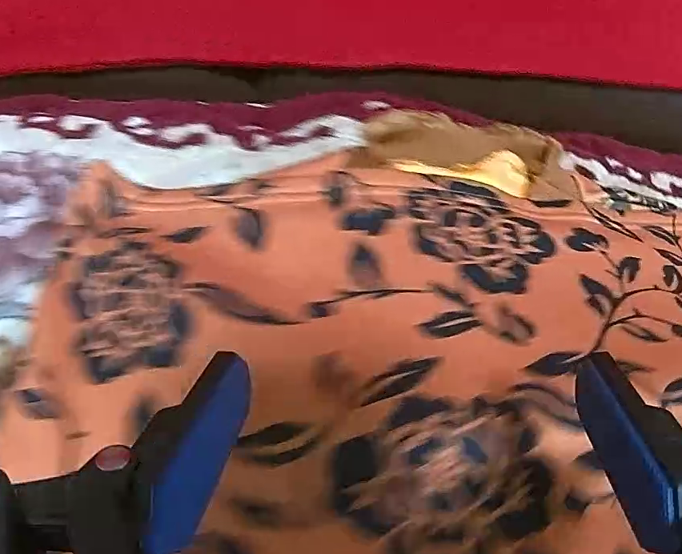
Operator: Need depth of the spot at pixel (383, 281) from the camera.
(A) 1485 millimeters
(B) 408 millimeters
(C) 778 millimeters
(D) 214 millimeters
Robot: (D)
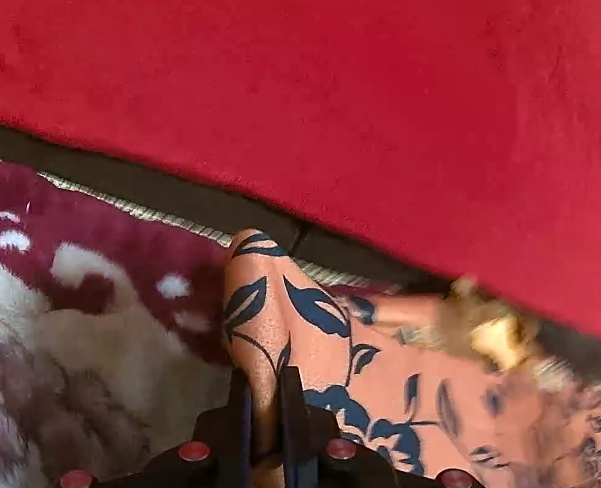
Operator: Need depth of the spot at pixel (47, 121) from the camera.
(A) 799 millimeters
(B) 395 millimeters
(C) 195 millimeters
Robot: (C)
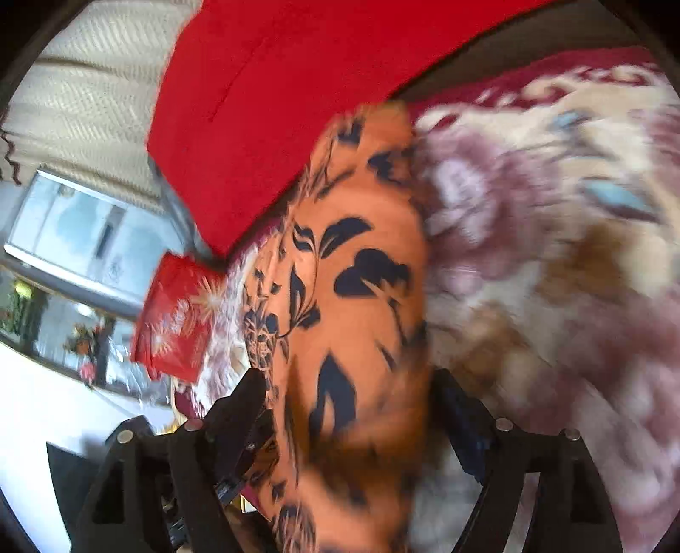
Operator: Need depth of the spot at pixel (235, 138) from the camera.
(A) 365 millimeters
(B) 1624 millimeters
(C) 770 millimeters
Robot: (A)
